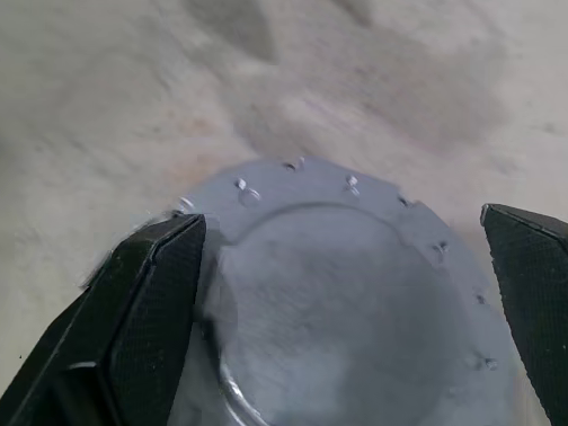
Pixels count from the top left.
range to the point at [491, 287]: 0.101 meters
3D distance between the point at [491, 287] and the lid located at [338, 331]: 0.039 meters
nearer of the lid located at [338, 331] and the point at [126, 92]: the lid located at [338, 331]
